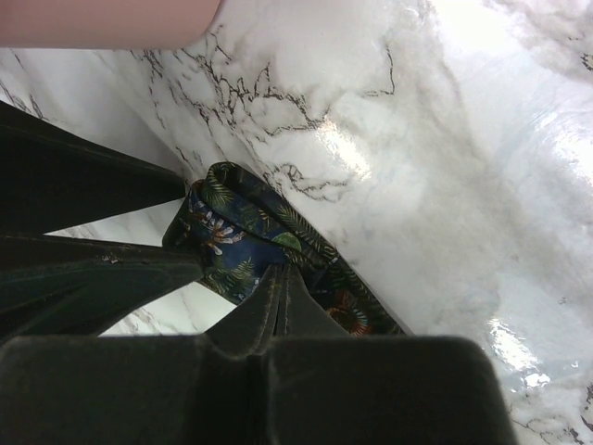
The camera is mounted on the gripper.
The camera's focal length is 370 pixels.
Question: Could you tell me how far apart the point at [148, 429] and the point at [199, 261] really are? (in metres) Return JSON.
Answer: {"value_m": 0.117}

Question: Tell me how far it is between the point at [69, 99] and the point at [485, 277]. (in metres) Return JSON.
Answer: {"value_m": 0.210}

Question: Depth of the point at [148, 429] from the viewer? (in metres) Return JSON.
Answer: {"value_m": 0.029}

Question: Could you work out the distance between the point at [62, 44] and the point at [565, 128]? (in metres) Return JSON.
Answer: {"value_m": 0.147}

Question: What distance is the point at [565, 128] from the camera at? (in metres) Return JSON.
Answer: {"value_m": 0.103}

